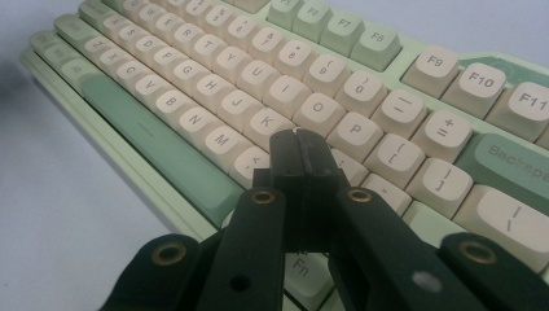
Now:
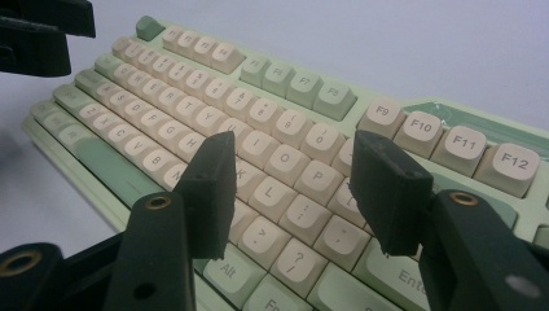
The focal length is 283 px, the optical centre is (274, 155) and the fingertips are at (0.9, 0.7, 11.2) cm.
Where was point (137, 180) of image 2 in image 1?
[149, 122]
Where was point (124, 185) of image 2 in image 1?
[135, 127]
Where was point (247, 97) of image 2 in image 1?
[277, 38]
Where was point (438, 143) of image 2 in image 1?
[496, 102]
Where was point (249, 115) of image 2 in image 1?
[278, 59]
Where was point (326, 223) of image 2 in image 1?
[362, 181]
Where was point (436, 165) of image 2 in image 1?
[492, 126]
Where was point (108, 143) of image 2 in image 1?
[115, 80]
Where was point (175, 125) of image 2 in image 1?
[192, 64]
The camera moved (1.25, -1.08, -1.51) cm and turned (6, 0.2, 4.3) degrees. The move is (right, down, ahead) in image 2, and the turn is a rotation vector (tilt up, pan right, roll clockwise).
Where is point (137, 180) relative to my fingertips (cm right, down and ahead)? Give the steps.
Match in image 1: (149, 122)
Lens distortion: small
Without the rotation = (149, 122) rotated by (-6, -0.2, -4.3) degrees = (147, 161)
Shift in y = 161 - 180 = -19 px
Pixels from centre = 161 - 155 = 6 px
Depth = (focal length · move down - pixels from centre · move ahead) / shift = (283 · (-1.08) - 6 · (-1.51)) / (-19) = (-305.64 - (-9.06)) / (-19) = -296.58 / (-19) = 15.6 cm
Right of the camera = (x - centre x) · depth / focal length = (137 - 274) · 15.6 / 283 = -7.6 cm
Down from the camera = (y - centre y) · depth / focal length = (180 - 155) · 15.6 / 283 = 1.4 cm
From the fingertips = (right, down, depth) - fingertips = (-7.6, 1.4, 15.6) - (0.9, 0.7, 11.2) = (-8.5, 0.7, 4.4) cm
Is that point where the fingertips would close? no
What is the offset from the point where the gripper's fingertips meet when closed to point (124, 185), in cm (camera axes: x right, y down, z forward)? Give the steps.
Match in image 1: (135, 127)
Lens distortion: small
Without the rotation = (135, 127) rotated by (-6, -0.2, -4.3) degrees = (134, 167)
Shift in y = 167 - 185 = -18 px
Pixels from centre = 167 - 155 = 12 px
Depth = (focal length · move down - pixels from centre · move ahead) / shift = (283 · (-1.08) - 12 · (-1.51)) / (-18) = (-305.64 - (-18.12)) / (-18) = -287.52 / (-18) = 16.0 cm
Right of the camera = (x - centre x) · depth / focal length = (124 - 274) · 16.0 / 283 = -8.5 cm
Down from the camera = (y - centre y) · depth / focal length = (185 - 155) · 16.0 / 283 = 1.7 cm
From the fingertips = (right, down, depth) - fingertips = (-8.5, 1.7, 16.0) - (0.9, 0.7, 11.2) = (-9.4, 1.0, 4.8) cm
Is that point where the fingertips would close? no
